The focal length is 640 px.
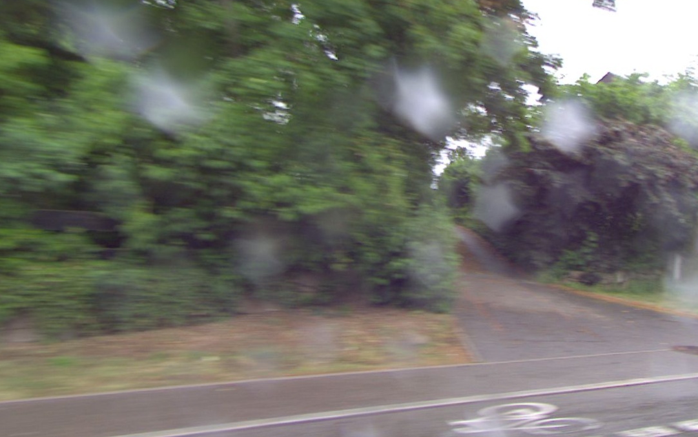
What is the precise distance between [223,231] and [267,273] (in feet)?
3.19

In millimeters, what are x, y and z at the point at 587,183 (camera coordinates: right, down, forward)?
(5834, -824, 15094)

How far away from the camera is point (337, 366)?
7165 mm

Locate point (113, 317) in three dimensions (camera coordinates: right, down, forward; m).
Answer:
(-2.85, 1.17, 8.04)

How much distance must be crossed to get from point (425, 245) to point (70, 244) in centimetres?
481

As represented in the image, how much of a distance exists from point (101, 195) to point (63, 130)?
850mm

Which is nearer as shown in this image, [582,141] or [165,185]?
[165,185]

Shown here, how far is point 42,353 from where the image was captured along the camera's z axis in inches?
274

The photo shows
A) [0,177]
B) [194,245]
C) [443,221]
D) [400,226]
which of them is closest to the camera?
[0,177]

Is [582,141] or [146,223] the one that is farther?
[582,141]

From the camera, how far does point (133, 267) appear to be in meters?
8.00

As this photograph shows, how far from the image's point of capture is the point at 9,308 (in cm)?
746

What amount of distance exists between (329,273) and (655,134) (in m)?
8.21

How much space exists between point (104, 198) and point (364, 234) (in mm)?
3697

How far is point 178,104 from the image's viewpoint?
789 centimetres

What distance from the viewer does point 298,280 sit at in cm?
985

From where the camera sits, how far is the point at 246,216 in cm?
836

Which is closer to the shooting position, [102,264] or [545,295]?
[102,264]

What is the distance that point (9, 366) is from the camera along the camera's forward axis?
6.60 meters

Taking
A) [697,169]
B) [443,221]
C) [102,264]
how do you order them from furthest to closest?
[697,169] → [443,221] → [102,264]

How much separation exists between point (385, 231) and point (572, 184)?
585cm

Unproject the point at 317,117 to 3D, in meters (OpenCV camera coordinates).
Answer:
(-0.41, -1.32, 8.94)

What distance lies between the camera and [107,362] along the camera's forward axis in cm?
691
